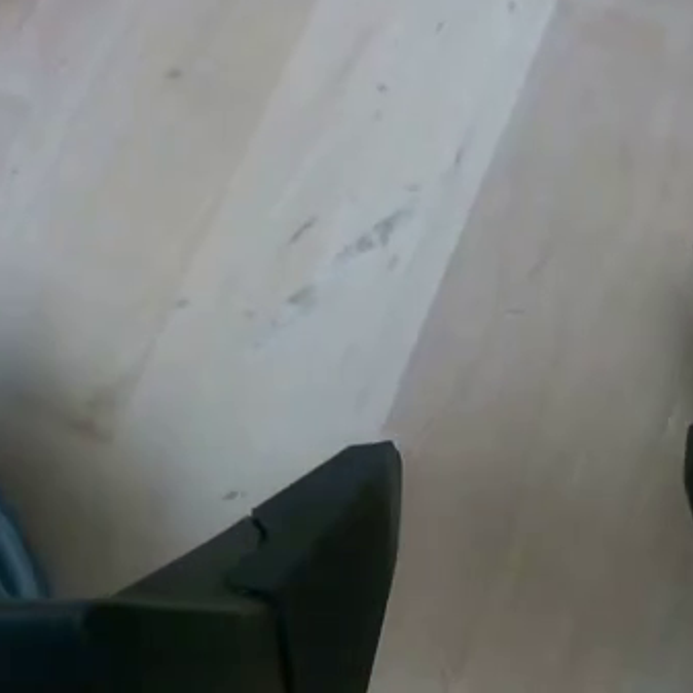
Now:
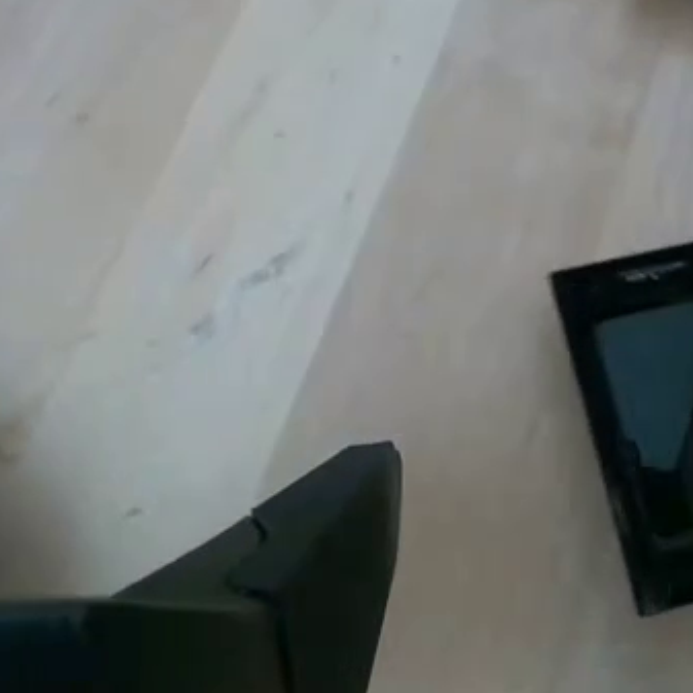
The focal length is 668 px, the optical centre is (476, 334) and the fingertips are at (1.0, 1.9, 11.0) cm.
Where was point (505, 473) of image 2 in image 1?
[631, 466]
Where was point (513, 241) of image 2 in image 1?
[642, 208]
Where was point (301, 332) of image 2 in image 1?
[407, 305]
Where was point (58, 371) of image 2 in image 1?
[151, 343]
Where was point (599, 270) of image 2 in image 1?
out of view
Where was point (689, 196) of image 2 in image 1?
out of view
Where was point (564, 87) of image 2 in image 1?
out of view
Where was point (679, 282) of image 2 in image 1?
out of view
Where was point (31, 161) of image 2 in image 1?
[123, 119]
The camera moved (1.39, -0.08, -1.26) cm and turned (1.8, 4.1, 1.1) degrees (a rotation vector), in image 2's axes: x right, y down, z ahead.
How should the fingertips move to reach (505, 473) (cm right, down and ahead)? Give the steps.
In image 1: (631, 466)
Lens distortion: small
Corrected for the turn = (631, 466) rotated by (-1.8, -4.1, -1.1) degrees = (585, 483)
Disparity in x = 585 - 505 = 80 px
Pixels from centre = 585 - 476 = 109 px
Depth = (focal length * move right - pixels from centre * move ahead) / disparity = (668 * 1.39 - 109 * (-1.26)) / 80 = (928.52 - (-137.34)) / 80 = 1065.86 / 80 = 13.3 cm
Right of the camera = (x - centre x) * depth / focal length = (505 - 476) * 13.3 / 668 = 0.6 cm
Down from the camera = (y - centre y) * depth / focal length = (473 - 334) * 13.3 / 668 = 2.8 cm
From the fingertips = (right, down, depth) - fingertips = (0.6, 2.8, 13.3) - (1.0, 1.9, 11.0) = (-0.4, 0.9, 2.3) cm
Between the fingers? no
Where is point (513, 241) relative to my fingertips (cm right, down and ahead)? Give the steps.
In image 1: (642, 208)
Lens distortion: small
Corrected for the turn = (642, 208) rotated by (-1.8, -4.1, -1.1) degrees = (589, 229)
Disparity in x = 589 - 513 = 76 px
Pixels from centre = 589 - 476 = 113 px
Depth = (focal length * move right - pixels from centre * move ahead) / disparity = (668 * 1.39 - 113 * (-1.26)) / 76 = (928.52 - (-142.38)) / 76 = 1070.9 / 76 = 14.1 cm
Right of the camera = (x - centre x) * depth / focal length = (513 - 476) * 14.1 / 668 = 0.8 cm
Down from the camera = (y - centre y) * depth / focal length = (241 - 334) * 14.1 / 668 = -2.0 cm
From the fingertips = (right, down, depth) - fingertips = (0.8, -2.0, 14.1) - (1.0, 1.9, 11.0) = (-0.2, -3.9, 3.1) cm
Between the fingers? no
